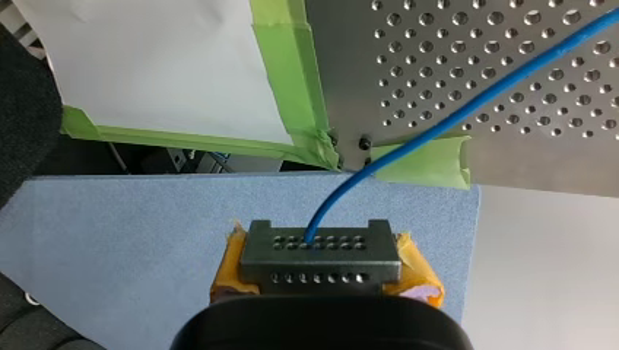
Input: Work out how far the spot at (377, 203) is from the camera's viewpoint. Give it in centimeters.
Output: 43.7
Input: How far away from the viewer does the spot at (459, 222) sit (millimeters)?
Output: 441
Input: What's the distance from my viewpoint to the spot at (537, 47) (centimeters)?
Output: 27.0
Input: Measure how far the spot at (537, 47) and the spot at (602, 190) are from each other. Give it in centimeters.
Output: 14.7
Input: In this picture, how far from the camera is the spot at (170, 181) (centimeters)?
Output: 45.4
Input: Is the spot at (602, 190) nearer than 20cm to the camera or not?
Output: No.
